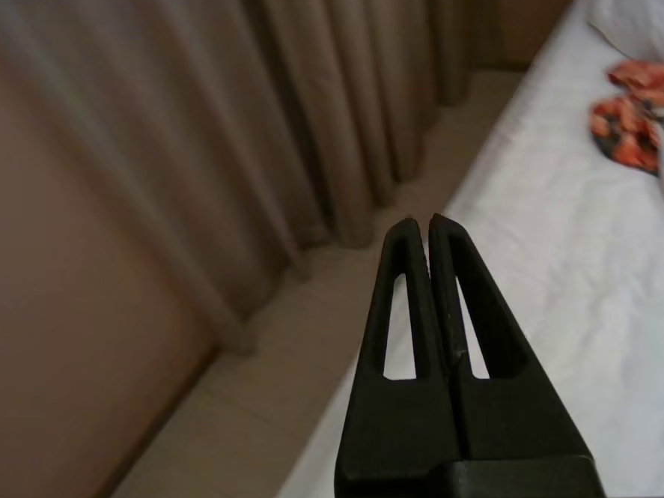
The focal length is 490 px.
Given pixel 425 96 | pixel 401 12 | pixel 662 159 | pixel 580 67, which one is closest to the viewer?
pixel 662 159

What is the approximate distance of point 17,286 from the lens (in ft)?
3.42

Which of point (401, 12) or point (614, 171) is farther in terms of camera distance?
point (401, 12)

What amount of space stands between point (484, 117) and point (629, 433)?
5.735 feet

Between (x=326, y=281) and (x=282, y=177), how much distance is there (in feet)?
1.69

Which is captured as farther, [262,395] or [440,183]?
[440,183]

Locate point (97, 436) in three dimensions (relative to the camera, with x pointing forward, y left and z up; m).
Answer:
(1.302, 0.601, -0.487)

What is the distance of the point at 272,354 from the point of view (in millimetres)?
1581

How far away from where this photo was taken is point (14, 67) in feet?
2.75

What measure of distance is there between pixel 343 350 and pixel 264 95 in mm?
810

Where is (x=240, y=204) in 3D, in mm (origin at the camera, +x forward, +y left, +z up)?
(1303, 236, 115)

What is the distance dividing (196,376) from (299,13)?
43.09 inches

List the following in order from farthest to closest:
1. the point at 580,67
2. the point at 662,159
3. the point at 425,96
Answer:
1. the point at 425,96
2. the point at 580,67
3. the point at 662,159

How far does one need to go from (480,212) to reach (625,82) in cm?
46.1

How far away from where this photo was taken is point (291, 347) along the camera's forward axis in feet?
5.19

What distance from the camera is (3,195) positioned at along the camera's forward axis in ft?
3.17

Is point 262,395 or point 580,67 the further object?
point 262,395

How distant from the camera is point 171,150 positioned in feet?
3.48

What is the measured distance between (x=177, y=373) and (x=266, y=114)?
0.81m

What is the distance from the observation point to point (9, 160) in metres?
0.96

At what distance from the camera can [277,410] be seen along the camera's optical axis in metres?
1.44

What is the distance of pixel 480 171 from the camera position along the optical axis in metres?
0.98

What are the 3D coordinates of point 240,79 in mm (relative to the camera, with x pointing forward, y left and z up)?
(1080, 196, 369)
